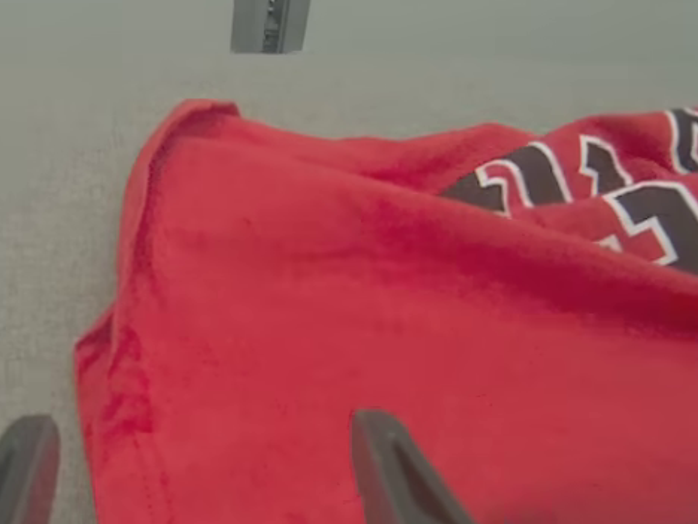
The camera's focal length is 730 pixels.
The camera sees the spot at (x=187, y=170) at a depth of 9.4 in.
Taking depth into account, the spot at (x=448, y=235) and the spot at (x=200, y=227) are 2.9 in apart.
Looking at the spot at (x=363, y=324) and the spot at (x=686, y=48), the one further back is the spot at (x=686, y=48).
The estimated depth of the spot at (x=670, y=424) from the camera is 7.9 in.
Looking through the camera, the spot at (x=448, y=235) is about 8.9 in away.
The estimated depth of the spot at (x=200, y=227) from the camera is 8.8 in.
